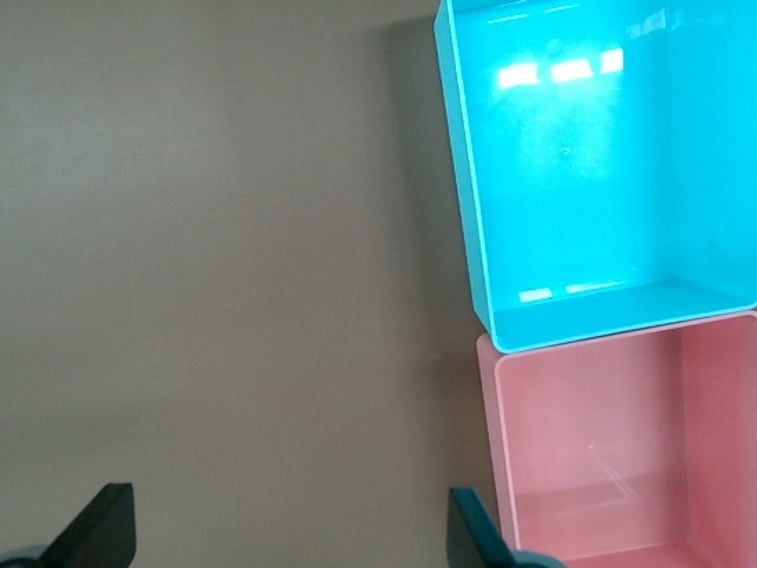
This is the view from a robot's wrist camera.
Must the jaws be moved left so they line up with the pink bin seen at (504, 442)? True or false?

False

How far to go forward till I'm level with the pink bin seen at (504, 442), in cm? Just the number.

33.2

What move do the gripper fingers need, in their own frame, to reach the blue bin seen at (466, 152), in cm? Just the number. Positive means left and down and forward.

-13.0, -15.5, 31.3

